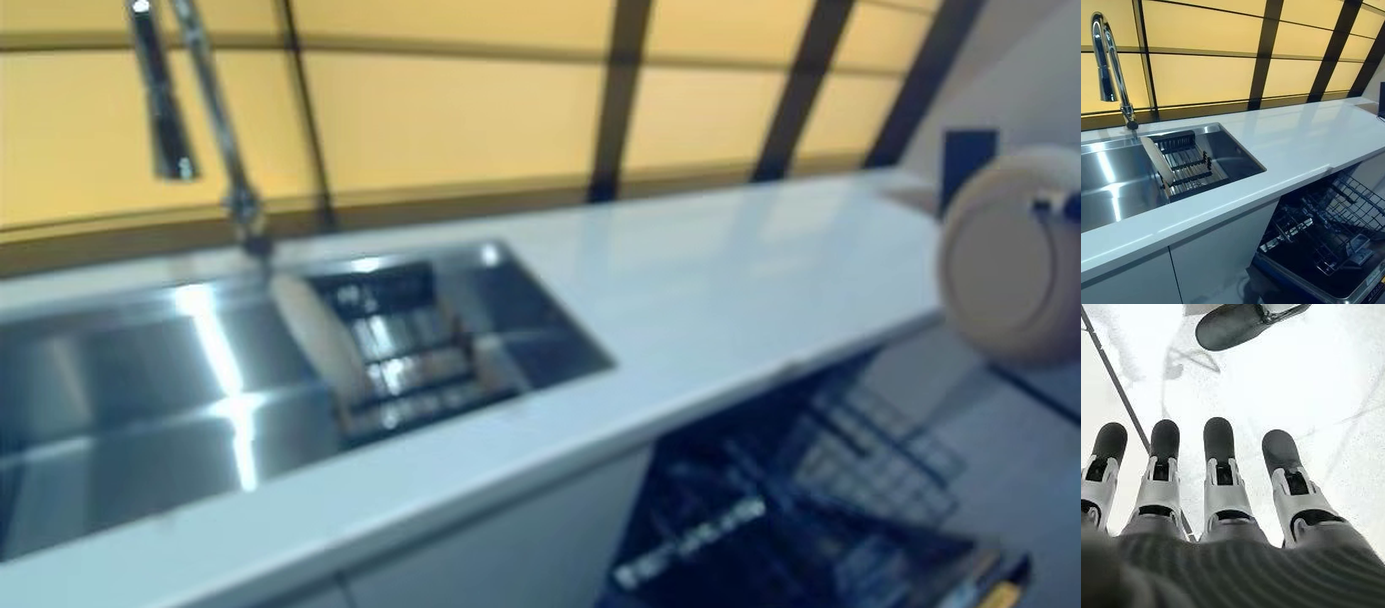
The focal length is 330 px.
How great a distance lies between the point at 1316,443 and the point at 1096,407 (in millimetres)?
357

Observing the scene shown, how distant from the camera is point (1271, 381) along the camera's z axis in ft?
1.807

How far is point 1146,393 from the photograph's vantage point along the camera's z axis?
55.1 cm

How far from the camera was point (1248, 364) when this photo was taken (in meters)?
0.542

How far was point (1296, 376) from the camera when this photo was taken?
549 millimetres

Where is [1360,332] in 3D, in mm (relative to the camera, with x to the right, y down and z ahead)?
(185, -186, 534)

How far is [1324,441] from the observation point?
1.898 feet

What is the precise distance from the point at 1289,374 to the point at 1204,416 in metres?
0.149

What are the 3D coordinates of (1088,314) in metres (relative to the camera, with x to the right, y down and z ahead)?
(-0.243, -0.242, 0.514)

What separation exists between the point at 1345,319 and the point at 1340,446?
0.639 ft

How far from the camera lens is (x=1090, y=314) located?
1.684ft

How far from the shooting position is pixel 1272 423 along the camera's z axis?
0.568m

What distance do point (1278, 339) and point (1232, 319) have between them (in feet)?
0.279

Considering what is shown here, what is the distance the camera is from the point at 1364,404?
1.846 feet

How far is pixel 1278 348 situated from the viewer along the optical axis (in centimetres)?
53.8

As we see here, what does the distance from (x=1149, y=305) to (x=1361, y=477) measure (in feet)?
1.461

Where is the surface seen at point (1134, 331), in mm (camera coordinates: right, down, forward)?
(-162, -210, 523)
